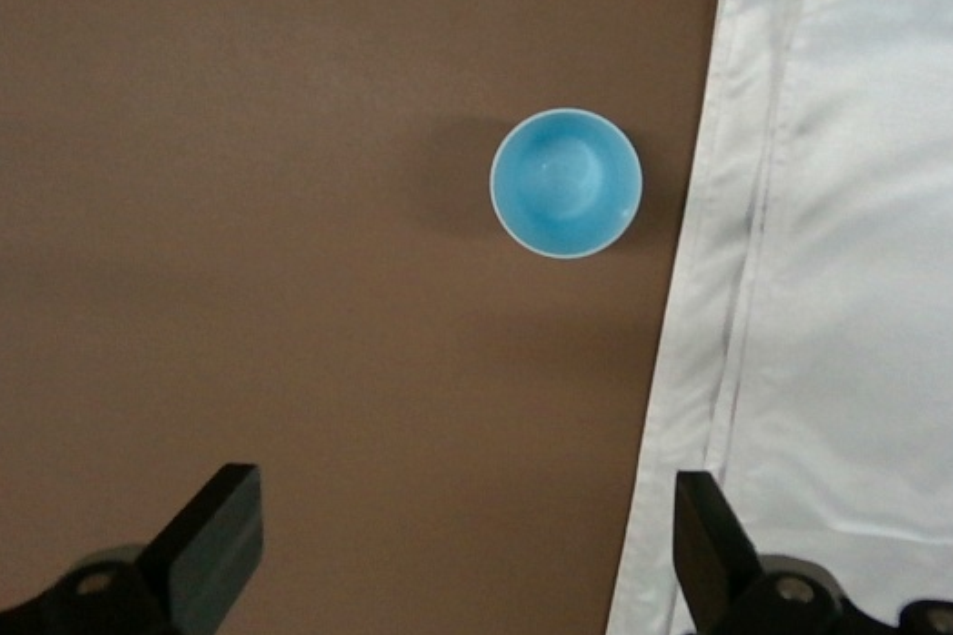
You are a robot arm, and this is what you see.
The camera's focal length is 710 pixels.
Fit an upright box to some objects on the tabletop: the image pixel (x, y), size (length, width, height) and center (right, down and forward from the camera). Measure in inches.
- blue bowl: [566, 182], [3.1, 3.1, 2.5], [1.9, -3.1, 15.8] in

